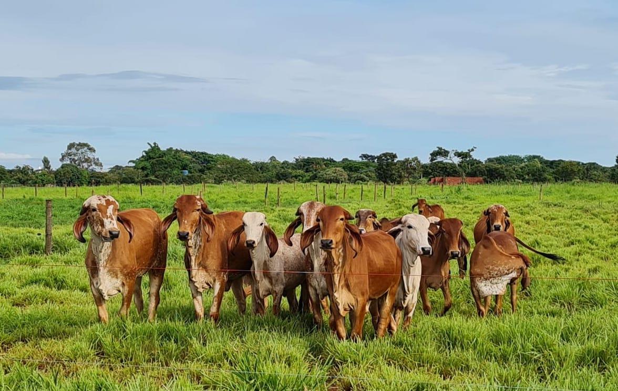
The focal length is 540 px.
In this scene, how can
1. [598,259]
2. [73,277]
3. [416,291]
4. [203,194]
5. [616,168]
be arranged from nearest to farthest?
[416,291] → [73,277] → [598,259] → [203,194] → [616,168]

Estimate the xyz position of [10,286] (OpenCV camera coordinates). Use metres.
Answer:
(-4.72, 1.44, 8.48)

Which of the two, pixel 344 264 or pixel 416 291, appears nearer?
pixel 344 264

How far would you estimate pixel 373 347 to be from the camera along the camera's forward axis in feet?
17.8

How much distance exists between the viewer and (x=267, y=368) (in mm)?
4816

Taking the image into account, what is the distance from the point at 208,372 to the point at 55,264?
22.8ft

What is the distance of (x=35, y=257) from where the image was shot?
36.1 feet

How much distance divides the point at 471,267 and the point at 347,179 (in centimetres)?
5341

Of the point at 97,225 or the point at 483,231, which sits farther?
the point at 483,231

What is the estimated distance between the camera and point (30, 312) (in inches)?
274

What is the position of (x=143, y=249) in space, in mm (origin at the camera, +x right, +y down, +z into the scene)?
(-2182, 718, 7074)

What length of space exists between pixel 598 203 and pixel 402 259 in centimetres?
1769

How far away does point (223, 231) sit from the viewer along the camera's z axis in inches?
278

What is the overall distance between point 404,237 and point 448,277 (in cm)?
151

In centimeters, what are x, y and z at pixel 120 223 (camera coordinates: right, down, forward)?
(-236, 35, 670)

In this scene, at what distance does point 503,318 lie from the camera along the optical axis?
22.2ft

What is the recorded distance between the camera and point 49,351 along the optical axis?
5.66 m

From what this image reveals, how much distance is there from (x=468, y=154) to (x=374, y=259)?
6101cm

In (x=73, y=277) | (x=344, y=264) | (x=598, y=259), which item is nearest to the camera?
(x=344, y=264)

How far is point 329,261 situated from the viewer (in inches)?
222

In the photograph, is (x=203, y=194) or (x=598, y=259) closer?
(x=598, y=259)

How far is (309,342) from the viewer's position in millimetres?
5660

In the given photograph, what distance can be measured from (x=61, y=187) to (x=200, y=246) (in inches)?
1613
